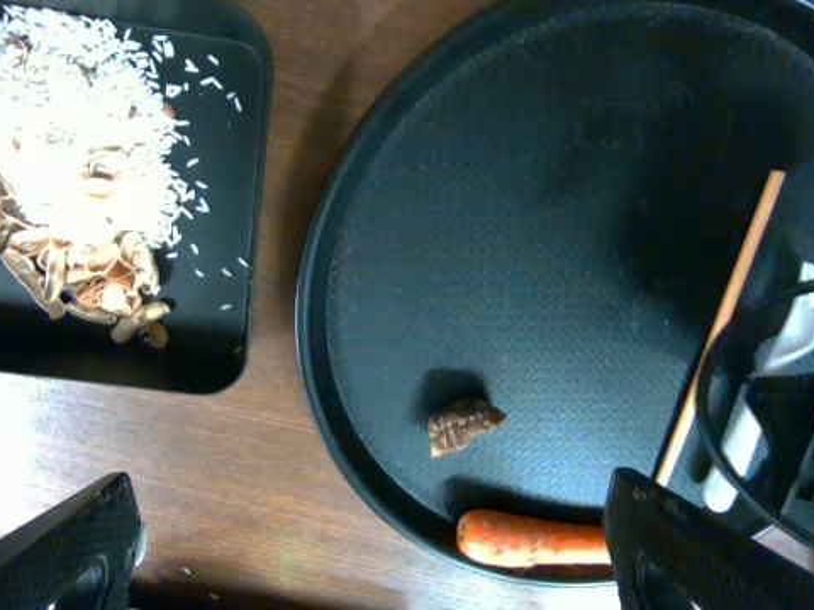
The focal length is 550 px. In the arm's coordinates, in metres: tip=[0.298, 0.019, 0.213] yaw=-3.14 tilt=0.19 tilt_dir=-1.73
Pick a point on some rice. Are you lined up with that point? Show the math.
Rice: pixel (53, 104)
Going straight down, the gripper lands at: (362, 260)
Offset right in the picture ≈ -0.152 m
Offset up in the picture ≈ 0.080 m
Picture right, in the arm's axes = (cos(yaw), sin(yaw)) = (cos(-3.14), sin(-3.14)) = (-1.000, -0.002)
Picture up, in the arm's axes = (-sin(yaw), cos(yaw)) = (0.002, -1.000)
Move = offset right × picture right + offset up × picture up = -0.152 × (-1.000, -0.002) + 0.080 × (0.002, -1.000) = (0.152, -0.080) m
New position = tip + move = (0.298, 0.019) + (0.152, -0.080) = (0.450, -0.061) m
Distance to move = √(0.152² + (-0.080)²) = 0.172 m
Lined up (within 0.02 m)? 0.172 ≥ 0.02, so no
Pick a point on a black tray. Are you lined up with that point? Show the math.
Black tray: pixel (562, 155)
Going straight down, the gripper lands at: (362, 260)
Offset right in the picture ≈ 0.107 m
Offset up in the picture ≈ 0.059 m
Picture right, in the arm's axes = (cos(yaw), sin(yaw)) = (cos(-3.14), sin(-3.14)) = (-1.000, -0.002)
Picture up, in the arm's axes = (-sin(yaw), cos(yaw)) = (0.002, -1.000)
Move = offset right × picture right + offset up × picture up = 0.107 × (-1.000, -0.002) + 0.059 × (0.002, -1.000) = (-0.107, -0.059) m
New position = tip + move = (0.298, 0.019) + (-0.107, -0.059) = (0.191, -0.040) m
Distance to move = √((-0.107)² + (-0.059)²) = 0.122 m
Lined up (within 0.02 m)? 0.122 ≥ 0.02, so no
